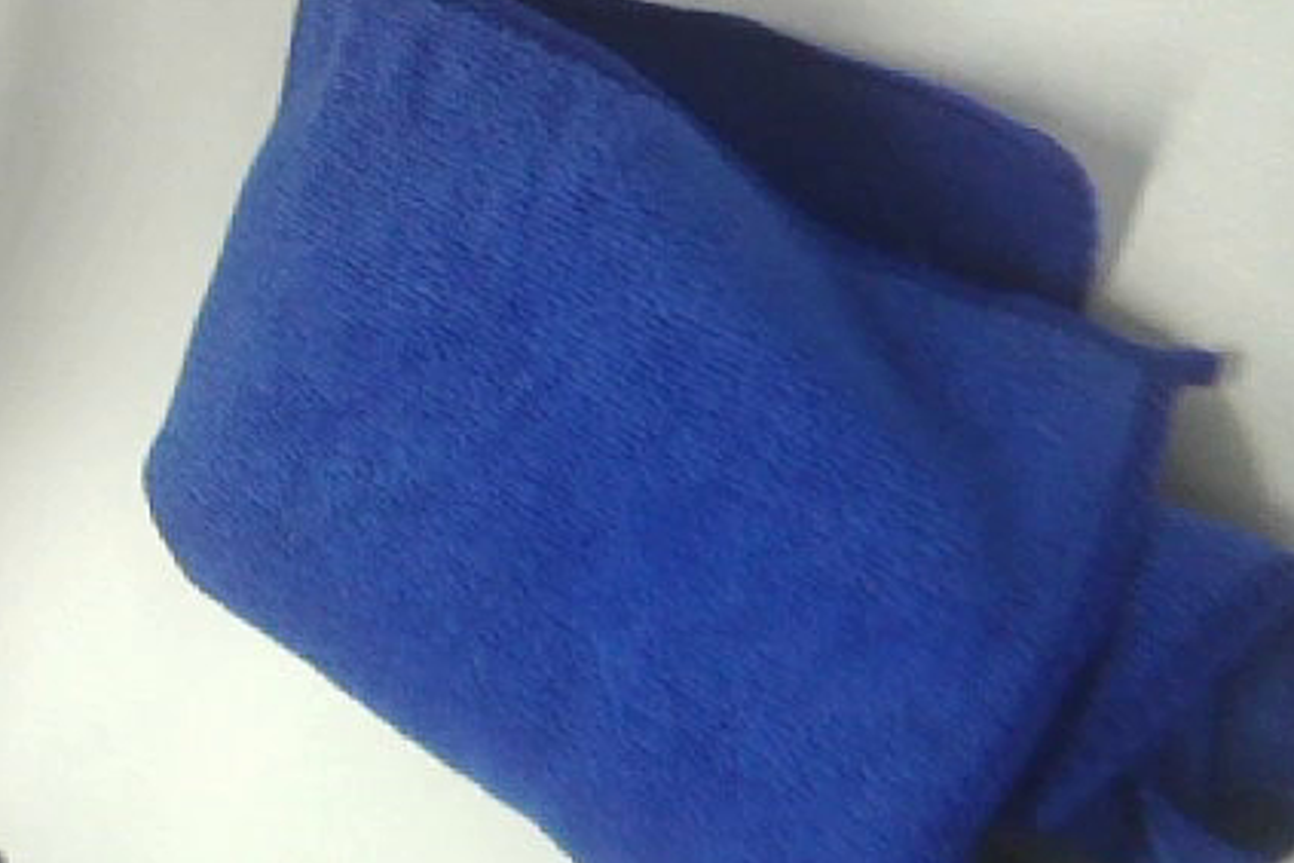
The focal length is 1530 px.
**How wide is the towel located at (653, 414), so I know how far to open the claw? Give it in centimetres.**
Around 12.1 cm, I'd say.

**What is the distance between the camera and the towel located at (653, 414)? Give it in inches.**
8.3 in or so.

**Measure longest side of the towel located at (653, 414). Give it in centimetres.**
Roughly 18.5 cm at its longest.

